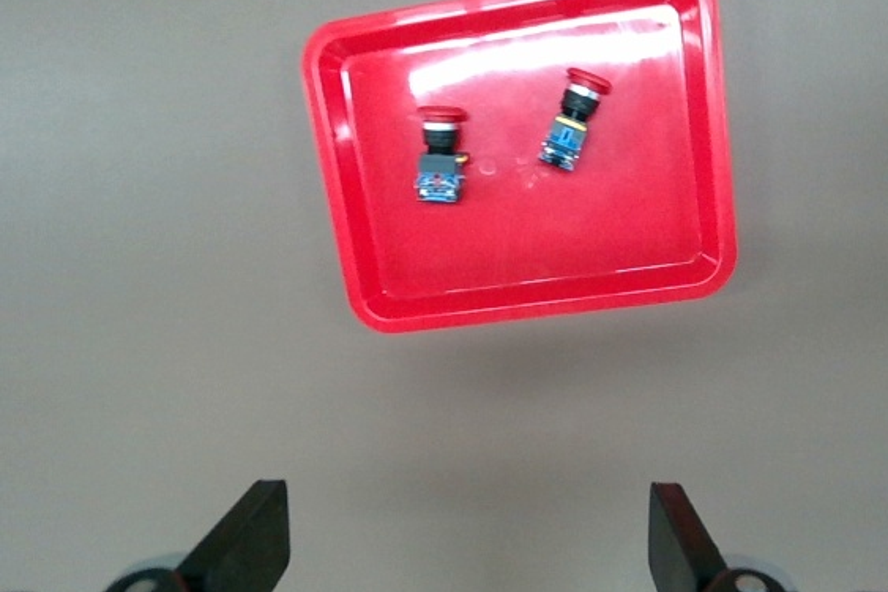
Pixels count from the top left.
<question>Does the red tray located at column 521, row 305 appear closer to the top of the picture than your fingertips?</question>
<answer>yes</answer>
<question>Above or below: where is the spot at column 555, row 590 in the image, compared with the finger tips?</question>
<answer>below</answer>
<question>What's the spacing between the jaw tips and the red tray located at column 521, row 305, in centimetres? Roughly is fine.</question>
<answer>36 centimetres</answer>
